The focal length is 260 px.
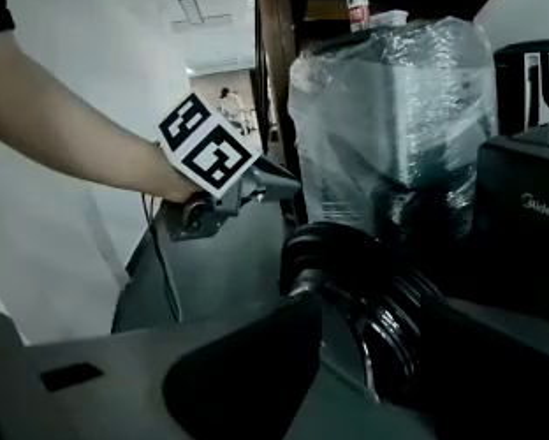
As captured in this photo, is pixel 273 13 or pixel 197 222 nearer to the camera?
pixel 197 222

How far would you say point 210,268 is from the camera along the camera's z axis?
1.866 m

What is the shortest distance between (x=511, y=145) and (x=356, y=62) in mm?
435

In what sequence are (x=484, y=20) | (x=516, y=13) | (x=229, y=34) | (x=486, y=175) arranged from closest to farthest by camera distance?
(x=486, y=175) < (x=516, y=13) < (x=484, y=20) < (x=229, y=34)

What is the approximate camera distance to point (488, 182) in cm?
25.7

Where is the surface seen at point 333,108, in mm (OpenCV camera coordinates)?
(148, -302, 670)

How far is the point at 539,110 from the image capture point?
0.638m

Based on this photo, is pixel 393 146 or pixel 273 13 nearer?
pixel 393 146

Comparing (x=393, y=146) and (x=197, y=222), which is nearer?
(x=197, y=222)

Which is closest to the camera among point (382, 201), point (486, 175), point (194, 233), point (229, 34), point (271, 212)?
point (486, 175)

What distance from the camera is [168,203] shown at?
348 mm

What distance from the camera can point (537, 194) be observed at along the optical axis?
0.604 feet

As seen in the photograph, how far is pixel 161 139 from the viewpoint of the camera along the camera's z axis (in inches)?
10.83

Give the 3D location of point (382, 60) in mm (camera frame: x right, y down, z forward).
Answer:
(222, -352, 484)

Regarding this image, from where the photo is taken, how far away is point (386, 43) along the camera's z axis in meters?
0.466

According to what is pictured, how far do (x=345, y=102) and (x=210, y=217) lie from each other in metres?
0.474

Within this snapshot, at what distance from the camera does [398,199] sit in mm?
622

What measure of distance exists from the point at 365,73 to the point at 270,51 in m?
0.982

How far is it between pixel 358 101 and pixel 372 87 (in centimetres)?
5.5

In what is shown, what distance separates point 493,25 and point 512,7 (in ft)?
0.618

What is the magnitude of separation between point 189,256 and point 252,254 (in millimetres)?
502

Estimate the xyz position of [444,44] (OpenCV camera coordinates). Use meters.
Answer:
(0.379, -0.414, 0.450)

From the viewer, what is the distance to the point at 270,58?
1314mm
